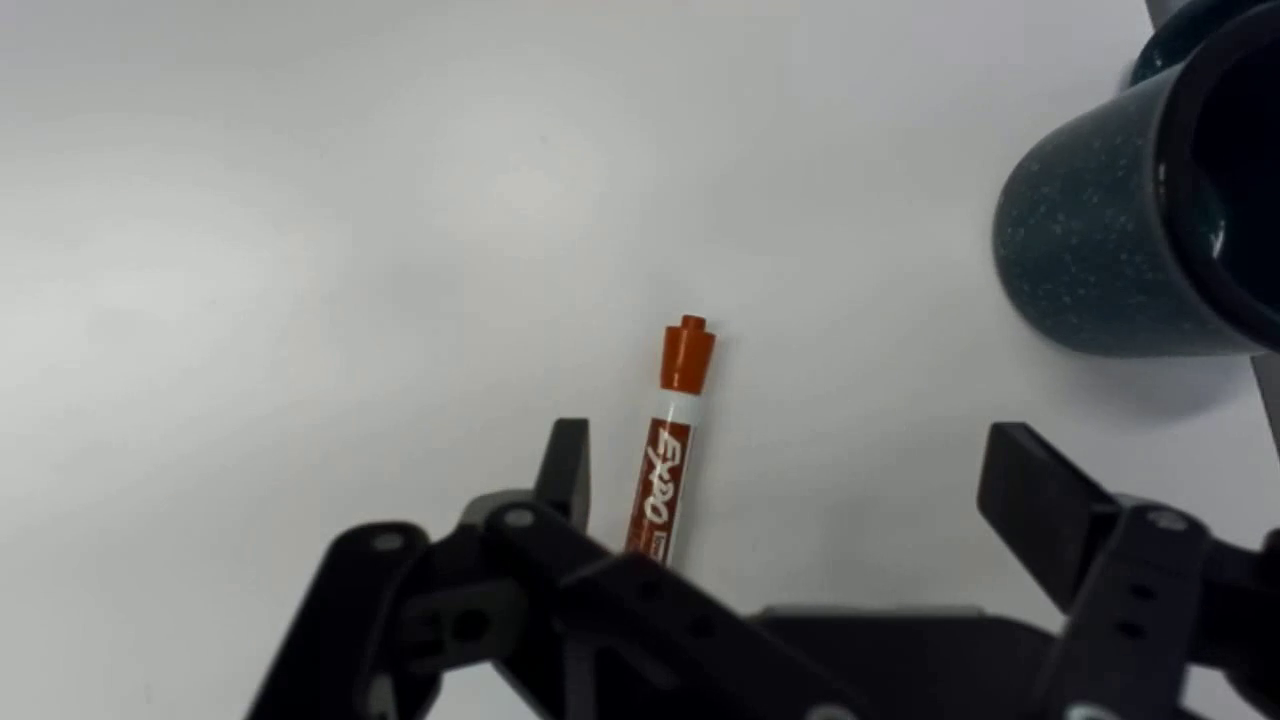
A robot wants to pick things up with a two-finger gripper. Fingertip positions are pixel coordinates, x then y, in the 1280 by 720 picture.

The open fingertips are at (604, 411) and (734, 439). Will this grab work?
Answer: Yes

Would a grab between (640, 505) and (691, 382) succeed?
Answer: No

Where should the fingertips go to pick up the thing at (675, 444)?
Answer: [[618, 419], [719, 437]]

